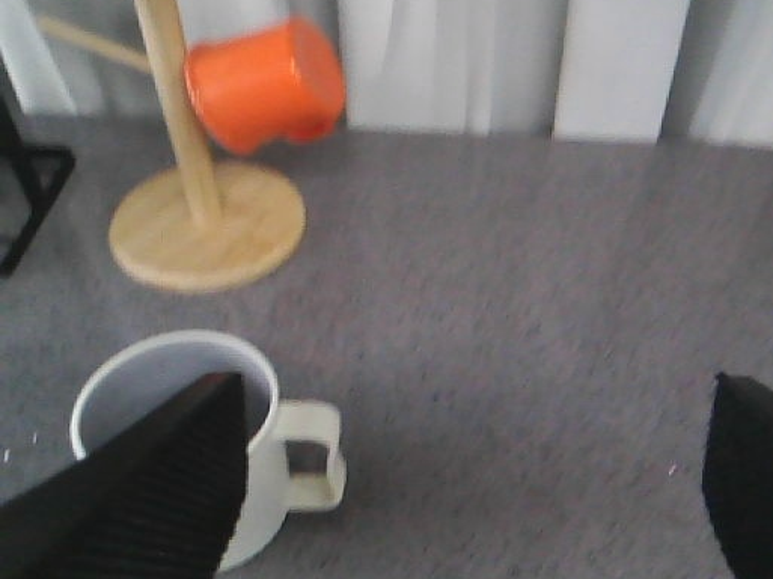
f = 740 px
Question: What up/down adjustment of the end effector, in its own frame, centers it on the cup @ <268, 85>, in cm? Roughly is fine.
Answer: up: 1

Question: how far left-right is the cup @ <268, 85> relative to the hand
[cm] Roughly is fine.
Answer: left: 13

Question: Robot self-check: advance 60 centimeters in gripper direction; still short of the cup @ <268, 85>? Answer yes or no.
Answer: No.

